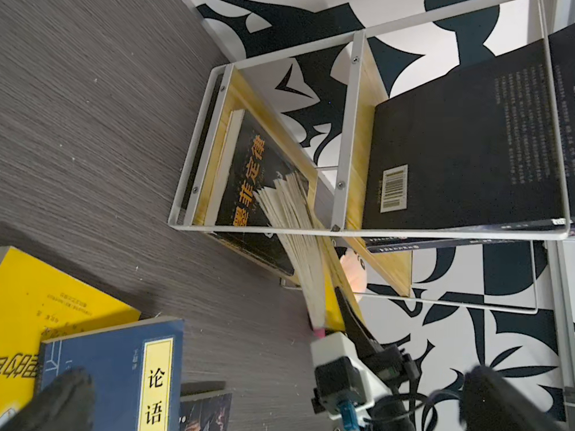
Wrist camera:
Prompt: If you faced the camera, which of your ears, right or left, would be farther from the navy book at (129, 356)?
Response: Left

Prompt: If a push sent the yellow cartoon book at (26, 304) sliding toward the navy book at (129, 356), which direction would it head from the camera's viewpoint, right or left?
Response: Right

